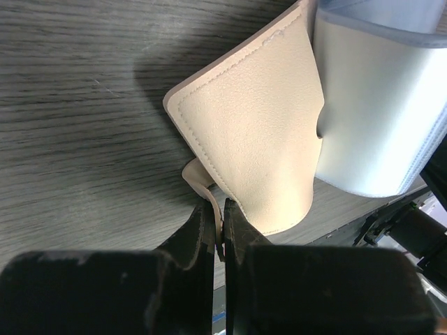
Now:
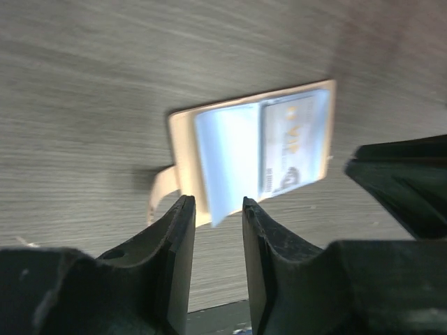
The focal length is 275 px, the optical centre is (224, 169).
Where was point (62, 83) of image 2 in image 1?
out of view
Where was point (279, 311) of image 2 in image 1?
on the gripper
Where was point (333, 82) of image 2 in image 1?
out of view
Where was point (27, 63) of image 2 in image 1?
out of view
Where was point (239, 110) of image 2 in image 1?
out of view
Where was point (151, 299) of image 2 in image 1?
on the gripper
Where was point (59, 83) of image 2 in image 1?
out of view
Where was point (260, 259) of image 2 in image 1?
on the gripper
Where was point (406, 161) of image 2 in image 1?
moved
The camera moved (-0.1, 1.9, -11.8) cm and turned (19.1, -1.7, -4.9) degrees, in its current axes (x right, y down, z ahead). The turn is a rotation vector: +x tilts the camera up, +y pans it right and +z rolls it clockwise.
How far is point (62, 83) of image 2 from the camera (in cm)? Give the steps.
Match in image 1: out of view, so can't triangulate
Depth by eye ≈ 15.7 cm
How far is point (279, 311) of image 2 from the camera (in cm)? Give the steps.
Match in image 1: it moves with the camera, so can't triangulate
Depth by eye ≈ 6.3 cm
